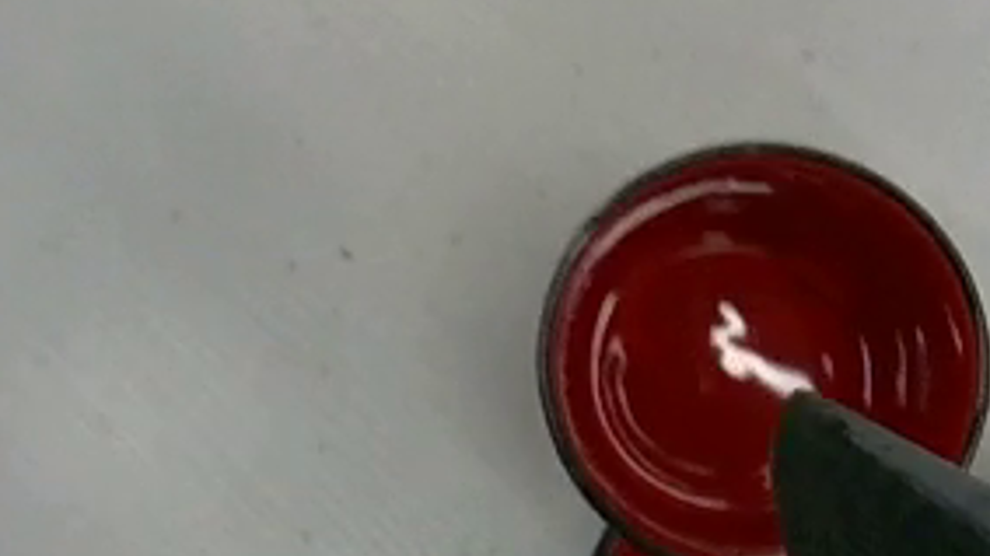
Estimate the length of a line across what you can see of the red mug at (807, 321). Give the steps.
True size ≈ 8.8 cm
Edge pixels: (564, 465), (947, 239)
Size in the image = √((947 - 564)² + (465 - 239)²) = 445 px
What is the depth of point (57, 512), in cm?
38.0
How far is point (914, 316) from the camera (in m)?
0.293
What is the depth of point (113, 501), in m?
0.377
